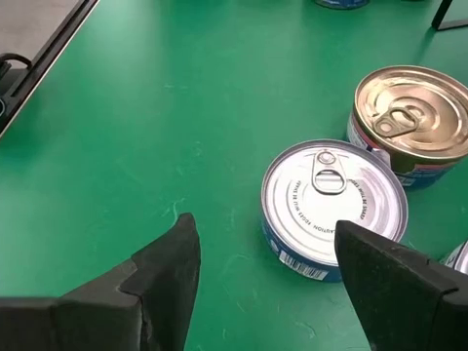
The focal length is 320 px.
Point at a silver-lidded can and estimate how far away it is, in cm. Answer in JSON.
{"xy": [331, 183], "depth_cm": 19.7}
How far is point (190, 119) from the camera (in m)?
0.270
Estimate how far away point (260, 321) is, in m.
0.181
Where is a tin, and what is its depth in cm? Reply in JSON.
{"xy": [419, 116], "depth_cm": 21.1}
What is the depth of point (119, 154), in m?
0.251
